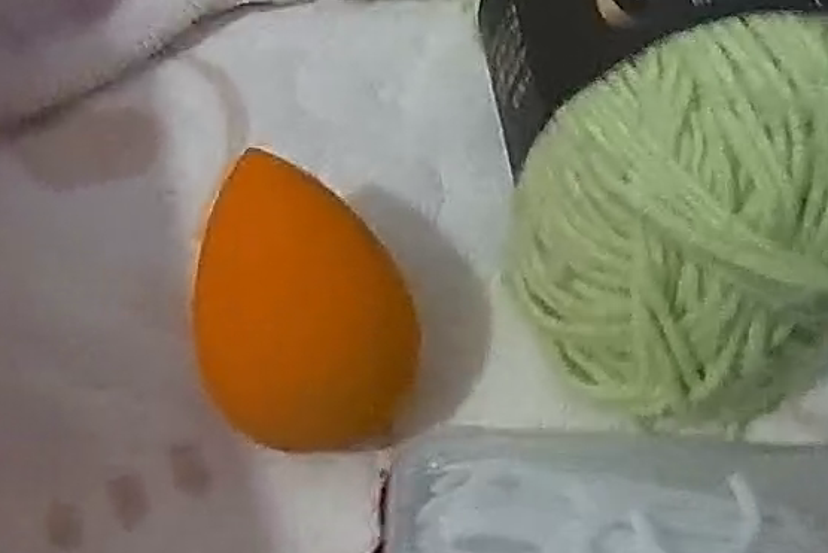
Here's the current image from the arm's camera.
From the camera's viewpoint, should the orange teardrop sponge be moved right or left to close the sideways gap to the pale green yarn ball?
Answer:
Right.
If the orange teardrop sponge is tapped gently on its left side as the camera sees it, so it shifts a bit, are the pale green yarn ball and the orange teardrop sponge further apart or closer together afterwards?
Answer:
Closer together.
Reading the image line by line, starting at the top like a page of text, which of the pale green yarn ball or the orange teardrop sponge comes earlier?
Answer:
The pale green yarn ball.
